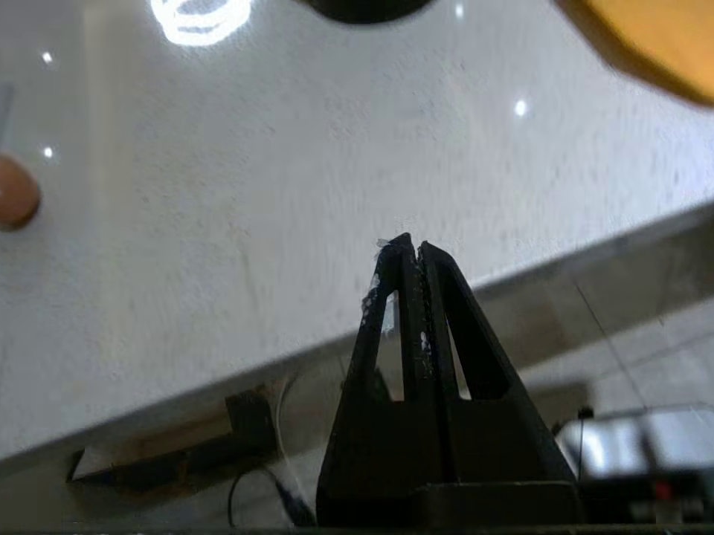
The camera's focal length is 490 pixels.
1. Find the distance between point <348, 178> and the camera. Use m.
0.366 m
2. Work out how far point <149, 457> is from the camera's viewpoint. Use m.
1.055 m
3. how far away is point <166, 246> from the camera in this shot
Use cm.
36.8 cm
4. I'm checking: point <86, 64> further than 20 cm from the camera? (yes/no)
Yes
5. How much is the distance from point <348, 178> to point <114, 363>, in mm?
213 mm
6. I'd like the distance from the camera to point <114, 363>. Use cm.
33.6 cm
